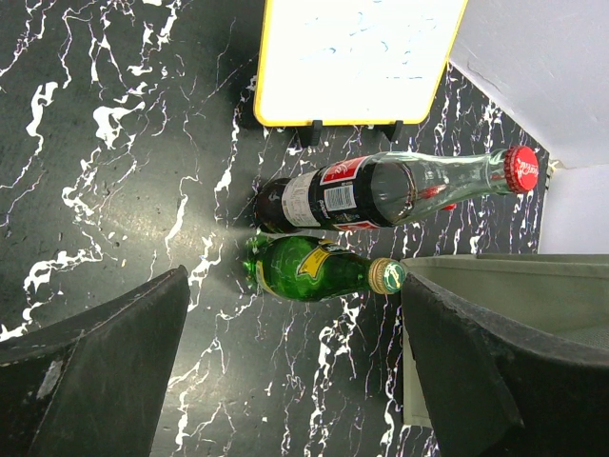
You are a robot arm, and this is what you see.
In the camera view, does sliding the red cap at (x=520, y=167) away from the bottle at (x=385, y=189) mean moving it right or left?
right
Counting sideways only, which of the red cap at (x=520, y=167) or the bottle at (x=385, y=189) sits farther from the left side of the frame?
the red cap
